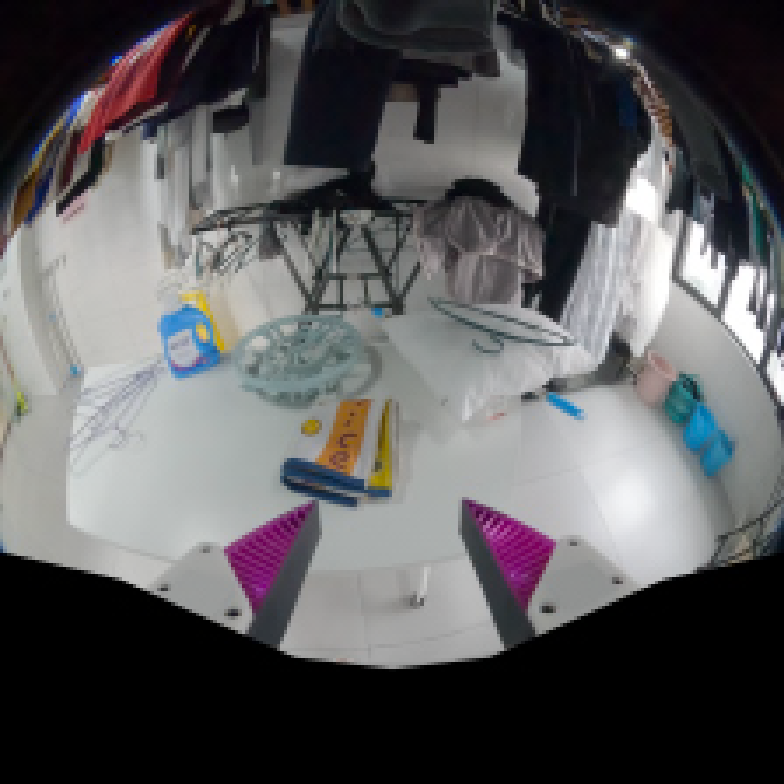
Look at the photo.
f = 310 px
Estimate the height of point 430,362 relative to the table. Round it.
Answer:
10 cm
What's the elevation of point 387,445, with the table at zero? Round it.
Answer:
2 cm
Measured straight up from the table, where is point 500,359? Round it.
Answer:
13 cm
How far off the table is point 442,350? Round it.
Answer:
12 cm
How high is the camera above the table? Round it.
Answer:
45 cm
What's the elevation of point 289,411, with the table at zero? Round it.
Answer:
0 cm
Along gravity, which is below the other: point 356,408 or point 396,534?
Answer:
Point 396,534
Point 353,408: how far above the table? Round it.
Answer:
3 cm
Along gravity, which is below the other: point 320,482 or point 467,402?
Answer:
Point 320,482
